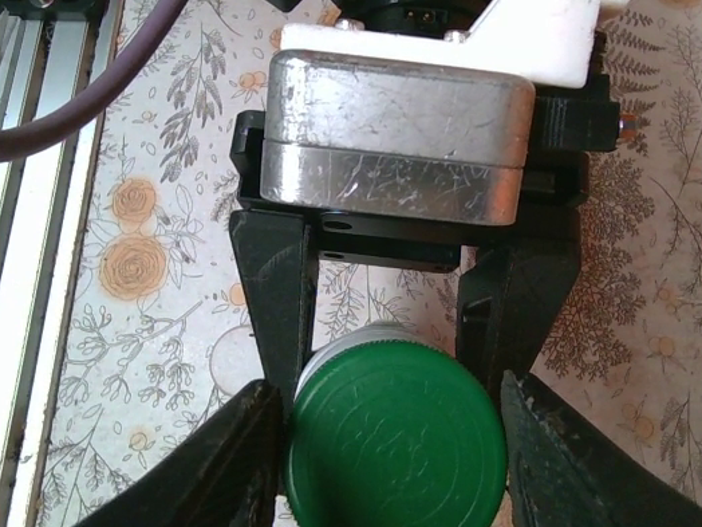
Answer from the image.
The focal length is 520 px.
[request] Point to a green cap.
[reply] [397, 445]
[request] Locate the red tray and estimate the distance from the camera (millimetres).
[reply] The camera can't see the red tray from here.
